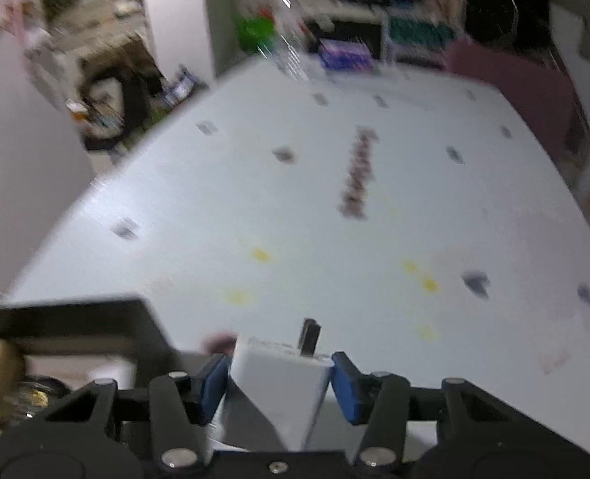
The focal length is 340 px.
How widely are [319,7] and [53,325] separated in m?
1.941

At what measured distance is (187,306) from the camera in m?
0.268

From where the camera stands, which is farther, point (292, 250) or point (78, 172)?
point (78, 172)

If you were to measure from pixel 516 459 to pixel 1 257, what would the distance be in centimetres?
127.6

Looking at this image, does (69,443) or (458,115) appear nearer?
(69,443)

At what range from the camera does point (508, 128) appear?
0.553 m

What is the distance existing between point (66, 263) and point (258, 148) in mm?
291

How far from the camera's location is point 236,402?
115 mm

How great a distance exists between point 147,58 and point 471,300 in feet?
5.299

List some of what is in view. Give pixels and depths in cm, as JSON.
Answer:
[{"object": "white plug adapter", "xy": [279, 384], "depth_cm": 11.5}, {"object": "white table", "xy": [320, 215], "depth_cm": 35.0}, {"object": "box", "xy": [61, 316], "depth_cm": 19.6}]

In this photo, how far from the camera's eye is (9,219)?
0.837 meters

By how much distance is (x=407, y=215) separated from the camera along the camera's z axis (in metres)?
0.350

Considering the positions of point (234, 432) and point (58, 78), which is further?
point (58, 78)

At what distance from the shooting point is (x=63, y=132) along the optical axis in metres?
1.017

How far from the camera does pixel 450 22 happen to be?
4.493ft

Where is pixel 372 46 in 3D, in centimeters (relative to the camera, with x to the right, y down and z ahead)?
(42.1, -106.0, 159.6)

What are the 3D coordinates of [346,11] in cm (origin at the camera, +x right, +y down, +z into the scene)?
(28.4, -124.7, 152.0)

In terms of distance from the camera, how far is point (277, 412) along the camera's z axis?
0.372ft
